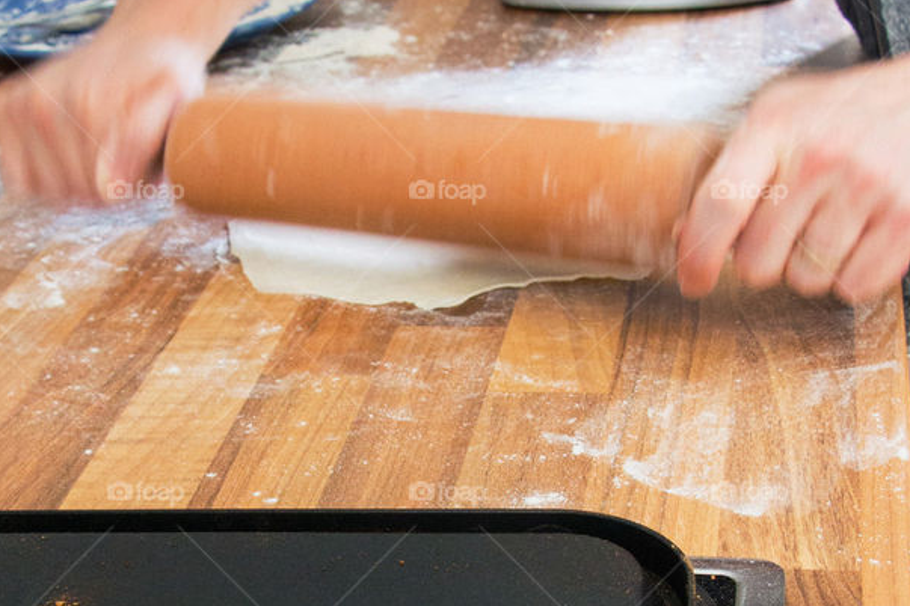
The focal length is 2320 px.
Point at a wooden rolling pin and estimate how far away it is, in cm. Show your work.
Pixel: (441, 175)
Opposite edges: (166, 151), (687, 195)
Size in the image = sqrt((687 - 166)^2 + (195 - 151)^2) = 523 px
Physical size: about 22.4 cm
Distance = focal length * physical size / size in the image = 2320 * 22.4 / 523 = 99.4 cm
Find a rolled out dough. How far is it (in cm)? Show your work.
Pixel: (388, 266)
Opposite edges: (233, 250), (643, 273)
Size in the image = sqrt((643 - 233)^2 + (273 - 250)^2) = 411 px
Physical size: about 19.6 cm
Distance = focal length * physical size / size in the image = 2320 * 19.6 / 411 = 110.6 cm
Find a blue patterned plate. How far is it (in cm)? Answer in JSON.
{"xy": [85, 5], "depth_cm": 132.3}
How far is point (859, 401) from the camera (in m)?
0.989
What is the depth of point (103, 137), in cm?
101.8
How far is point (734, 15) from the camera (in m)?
1.328
